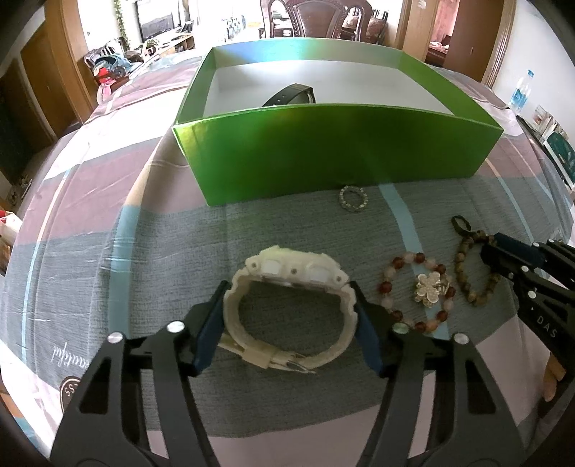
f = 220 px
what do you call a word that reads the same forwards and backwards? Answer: a palindrome
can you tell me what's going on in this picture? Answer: a black gripper is reaching toward a cream watch-like band on a striped tablecloth, with beaded jewellery and an open green box nearby.
Could you estimate how far the green box at (323, 151) is from the camera? Report lengths in millimeters. Just the number. Answer: 128
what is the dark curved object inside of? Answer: it's inside the open green box with the white interior.
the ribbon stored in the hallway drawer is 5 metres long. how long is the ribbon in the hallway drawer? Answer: the ribbon is 5 metres long.
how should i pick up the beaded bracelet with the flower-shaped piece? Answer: pinch it gently and lift it slowly so you don't strain the string or scatter the beads.
